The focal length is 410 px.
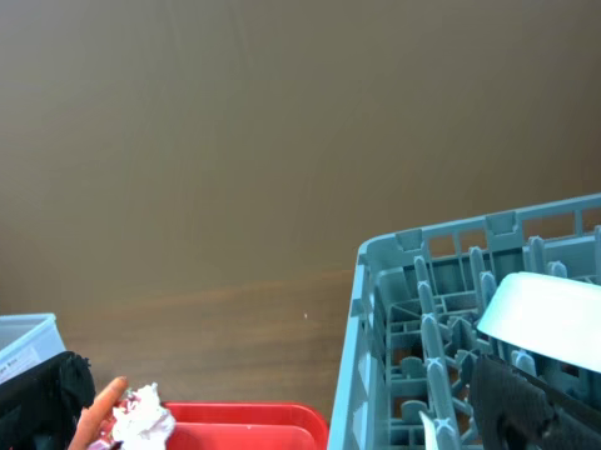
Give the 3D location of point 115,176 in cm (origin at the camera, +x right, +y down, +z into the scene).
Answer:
(-32.3, -8.4, 69.1)

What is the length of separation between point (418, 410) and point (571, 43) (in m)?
0.461

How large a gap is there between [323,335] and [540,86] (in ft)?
1.335

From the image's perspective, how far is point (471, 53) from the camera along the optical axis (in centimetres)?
51.6

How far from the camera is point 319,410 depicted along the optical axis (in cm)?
38.7

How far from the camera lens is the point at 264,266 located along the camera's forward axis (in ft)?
2.270

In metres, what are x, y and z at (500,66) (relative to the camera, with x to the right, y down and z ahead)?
(0.247, -0.197, 0.515)

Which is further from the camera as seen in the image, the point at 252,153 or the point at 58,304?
the point at 58,304

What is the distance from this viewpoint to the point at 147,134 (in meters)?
0.651

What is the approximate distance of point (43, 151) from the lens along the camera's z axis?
70.4 centimetres

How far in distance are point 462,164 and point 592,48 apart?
0.189 meters

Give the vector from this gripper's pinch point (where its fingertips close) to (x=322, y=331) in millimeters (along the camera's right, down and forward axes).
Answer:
(32, 99, 416)

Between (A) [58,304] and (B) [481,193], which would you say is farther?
(A) [58,304]

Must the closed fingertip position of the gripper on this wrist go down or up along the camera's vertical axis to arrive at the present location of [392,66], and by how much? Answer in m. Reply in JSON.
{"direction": "up", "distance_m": 0.243}

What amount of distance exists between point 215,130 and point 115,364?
1.257 ft

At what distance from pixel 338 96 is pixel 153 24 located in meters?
0.294

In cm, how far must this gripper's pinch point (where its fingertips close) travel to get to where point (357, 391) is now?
18.1

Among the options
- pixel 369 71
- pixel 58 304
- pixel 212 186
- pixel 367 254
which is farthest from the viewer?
pixel 58 304

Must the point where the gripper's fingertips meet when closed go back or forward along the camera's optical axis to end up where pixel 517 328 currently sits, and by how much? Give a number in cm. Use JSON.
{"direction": "forward", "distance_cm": 16.5}

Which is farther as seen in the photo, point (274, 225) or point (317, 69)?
point (274, 225)

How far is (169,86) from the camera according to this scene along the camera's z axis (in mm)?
614

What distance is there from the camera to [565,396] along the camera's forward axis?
7.4cm

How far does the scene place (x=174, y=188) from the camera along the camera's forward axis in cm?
67.6

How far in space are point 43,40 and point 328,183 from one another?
515mm

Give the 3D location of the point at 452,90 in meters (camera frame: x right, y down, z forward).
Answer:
(0.196, -0.175, 0.536)

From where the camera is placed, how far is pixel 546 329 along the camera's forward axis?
251 millimetres

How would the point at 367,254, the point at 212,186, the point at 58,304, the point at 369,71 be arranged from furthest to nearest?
the point at 58,304, the point at 212,186, the point at 369,71, the point at 367,254
